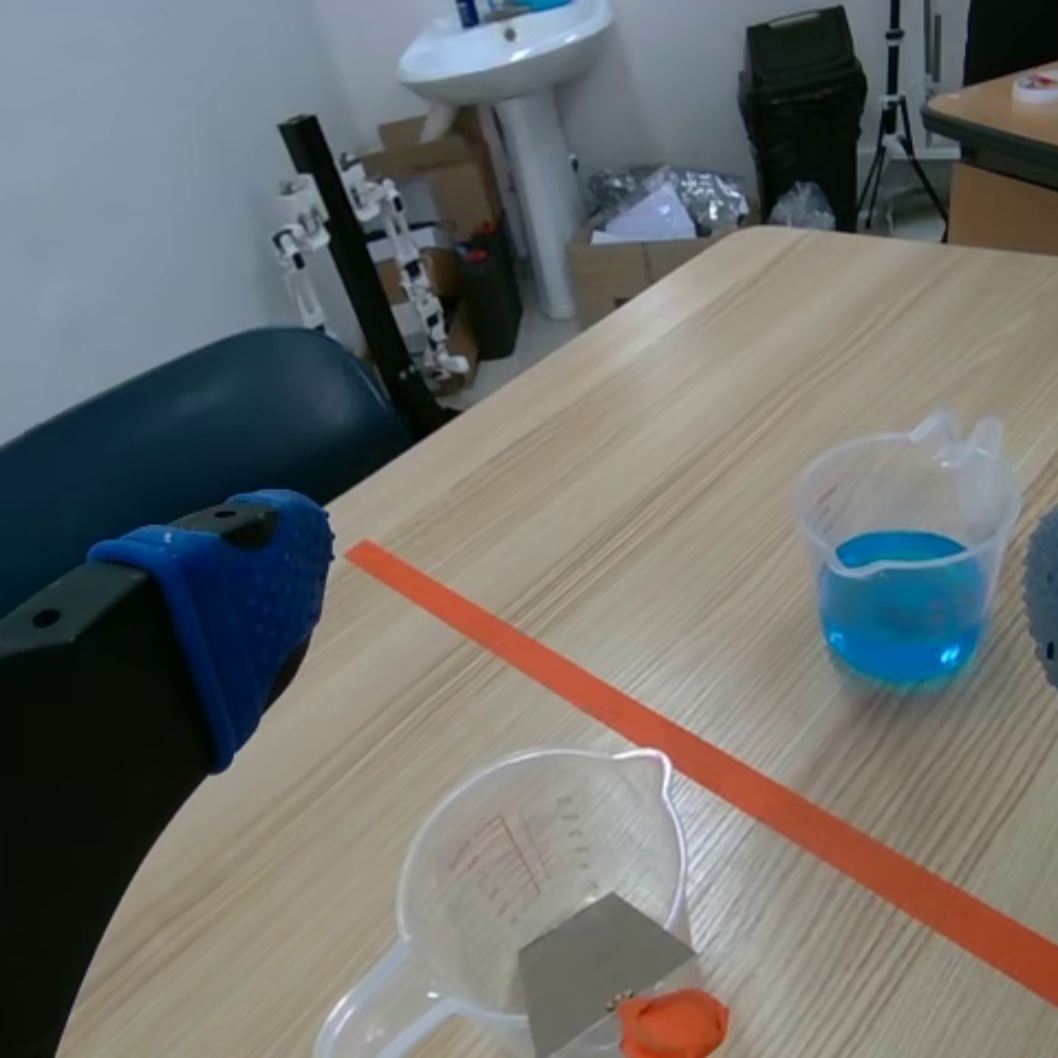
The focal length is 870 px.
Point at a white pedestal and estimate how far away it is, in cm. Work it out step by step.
Position in the image: (536, 144)
Edge pixels: (524, 212), (582, 199)
Apparent size = sqrt((582 - 524)^2 + (212 - 199)^2) = 59 px
True size: about 17.0 cm
Distance from the camera = focal length * true size / apparent size = 870 * 17.0 / 59 = 250.7 cm
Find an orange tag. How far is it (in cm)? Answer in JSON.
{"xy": [684, 1023], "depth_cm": 15.1}
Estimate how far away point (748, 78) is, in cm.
228.2
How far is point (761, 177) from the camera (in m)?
2.344
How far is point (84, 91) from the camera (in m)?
1.375
